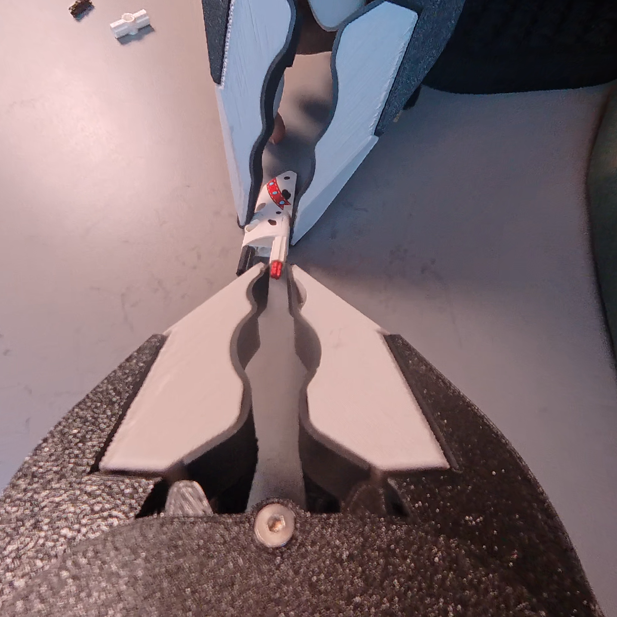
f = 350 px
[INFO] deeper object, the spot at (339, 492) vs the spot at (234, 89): The spot at (234, 89)
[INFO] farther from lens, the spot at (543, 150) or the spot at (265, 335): The spot at (543, 150)
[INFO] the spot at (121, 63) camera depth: 20.4 centimeters
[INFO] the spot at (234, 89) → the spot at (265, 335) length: 10.9 centimeters
